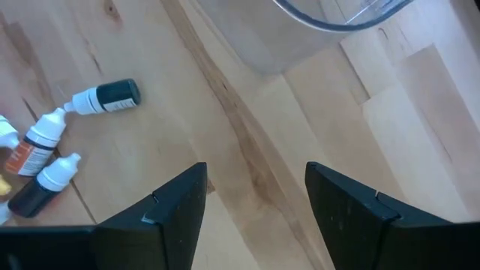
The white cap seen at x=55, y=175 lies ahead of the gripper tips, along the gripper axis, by 1.7 in.
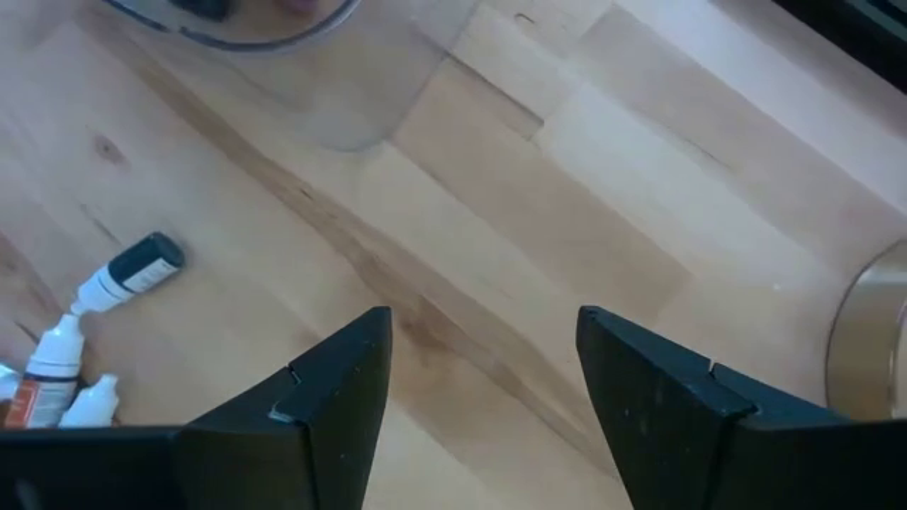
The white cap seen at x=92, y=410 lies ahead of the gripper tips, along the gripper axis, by 2.3 in.
